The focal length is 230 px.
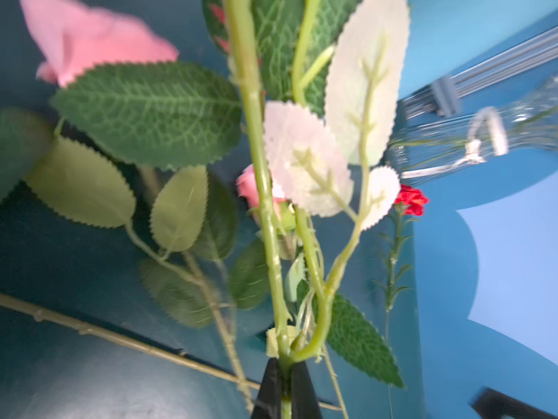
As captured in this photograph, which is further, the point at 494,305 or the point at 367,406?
the point at 494,305

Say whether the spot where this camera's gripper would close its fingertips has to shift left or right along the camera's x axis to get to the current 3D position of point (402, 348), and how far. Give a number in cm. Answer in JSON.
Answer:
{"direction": "right", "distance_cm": 20.9}

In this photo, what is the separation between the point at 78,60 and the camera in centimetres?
10.0

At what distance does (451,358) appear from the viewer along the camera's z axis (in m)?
0.42

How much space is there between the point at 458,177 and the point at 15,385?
2.120 feet

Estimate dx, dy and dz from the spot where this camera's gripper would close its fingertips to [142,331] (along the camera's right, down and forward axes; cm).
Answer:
(-8.1, 0.9, 4.1)

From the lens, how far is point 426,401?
0.43m

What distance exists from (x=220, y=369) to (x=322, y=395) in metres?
0.13

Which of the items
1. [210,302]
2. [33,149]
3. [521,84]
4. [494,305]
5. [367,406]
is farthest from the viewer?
[521,84]

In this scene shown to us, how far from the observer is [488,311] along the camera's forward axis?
0.41 metres

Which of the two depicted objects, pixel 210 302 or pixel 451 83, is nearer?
pixel 210 302

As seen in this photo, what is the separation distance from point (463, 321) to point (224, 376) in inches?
19.10

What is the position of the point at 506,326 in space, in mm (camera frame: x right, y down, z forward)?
(402, 193, 391)

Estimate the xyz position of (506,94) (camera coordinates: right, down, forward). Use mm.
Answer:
(456, -215, 475)

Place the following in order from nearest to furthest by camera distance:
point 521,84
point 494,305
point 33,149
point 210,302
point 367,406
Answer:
point 33,149 → point 210,302 → point 367,406 → point 494,305 → point 521,84

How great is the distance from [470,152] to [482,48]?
0.568 feet

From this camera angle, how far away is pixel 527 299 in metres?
0.38

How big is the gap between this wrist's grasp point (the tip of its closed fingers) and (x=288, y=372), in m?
0.007

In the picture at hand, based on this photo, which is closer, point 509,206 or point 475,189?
point 509,206

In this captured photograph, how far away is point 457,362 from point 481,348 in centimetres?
4.8

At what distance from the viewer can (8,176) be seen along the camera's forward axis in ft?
0.31

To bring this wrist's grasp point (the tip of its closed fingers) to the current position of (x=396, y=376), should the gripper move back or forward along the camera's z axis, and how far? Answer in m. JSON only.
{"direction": "back", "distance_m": 0.018}

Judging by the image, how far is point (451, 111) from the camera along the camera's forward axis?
517 millimetres

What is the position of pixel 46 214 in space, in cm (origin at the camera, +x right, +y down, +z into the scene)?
(-11.0, 0.2, 11.3)

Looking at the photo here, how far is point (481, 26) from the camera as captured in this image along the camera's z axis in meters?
0.18

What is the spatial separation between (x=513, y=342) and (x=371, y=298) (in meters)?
0.29

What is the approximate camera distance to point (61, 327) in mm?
110
